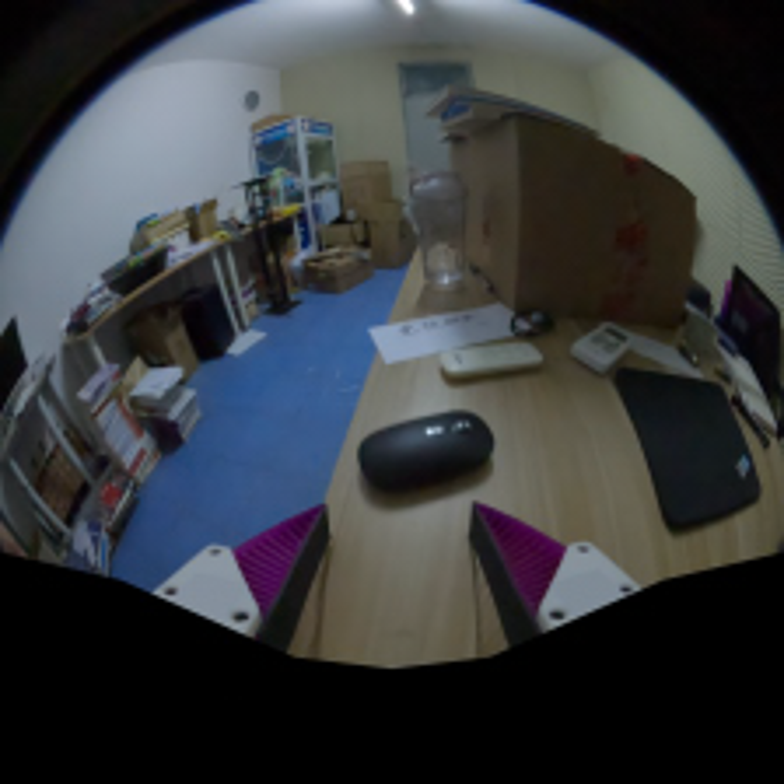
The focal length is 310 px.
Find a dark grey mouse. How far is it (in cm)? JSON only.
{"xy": [439, 446], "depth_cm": 21.4}
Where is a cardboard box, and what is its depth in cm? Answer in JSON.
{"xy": [561, 222], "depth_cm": 31.7}
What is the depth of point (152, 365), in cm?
145.1
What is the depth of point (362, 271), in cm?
261.3
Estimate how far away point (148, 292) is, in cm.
154.3
